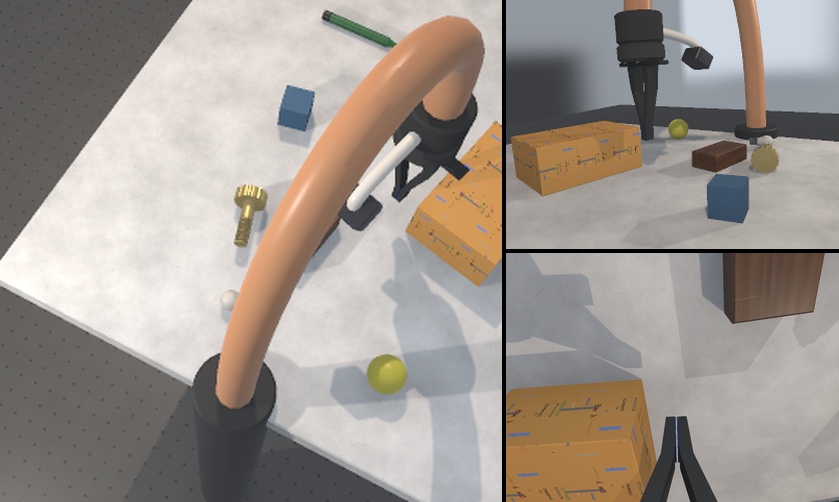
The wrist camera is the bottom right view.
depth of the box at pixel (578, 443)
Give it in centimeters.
12.8

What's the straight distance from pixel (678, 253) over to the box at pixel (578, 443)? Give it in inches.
5.0

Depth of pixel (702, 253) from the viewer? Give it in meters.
0.134

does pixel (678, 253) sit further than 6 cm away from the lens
Yes

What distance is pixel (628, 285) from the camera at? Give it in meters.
0.143

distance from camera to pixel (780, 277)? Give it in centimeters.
11.7

